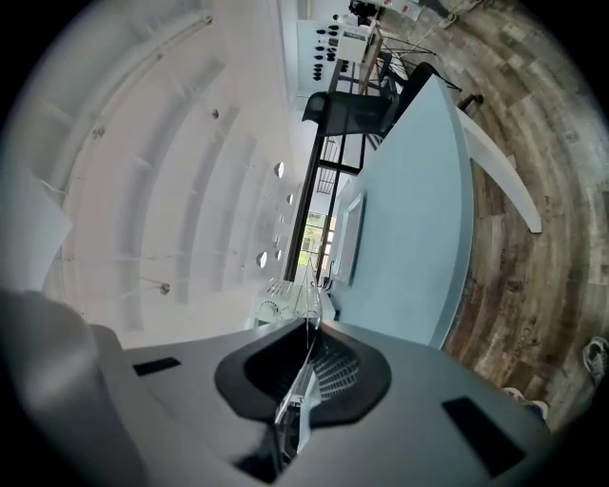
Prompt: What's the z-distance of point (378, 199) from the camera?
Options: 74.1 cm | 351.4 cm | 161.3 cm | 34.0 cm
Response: 34.0 cm

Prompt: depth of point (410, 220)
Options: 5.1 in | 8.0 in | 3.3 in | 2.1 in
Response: 8.0 in

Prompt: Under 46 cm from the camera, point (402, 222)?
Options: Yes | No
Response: Yes

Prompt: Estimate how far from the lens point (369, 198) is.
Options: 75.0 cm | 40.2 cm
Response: 40.2 cm

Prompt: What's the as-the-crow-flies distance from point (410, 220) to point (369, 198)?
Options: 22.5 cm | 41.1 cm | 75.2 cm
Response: 22.5 cm

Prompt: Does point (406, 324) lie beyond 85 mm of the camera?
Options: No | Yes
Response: Yes

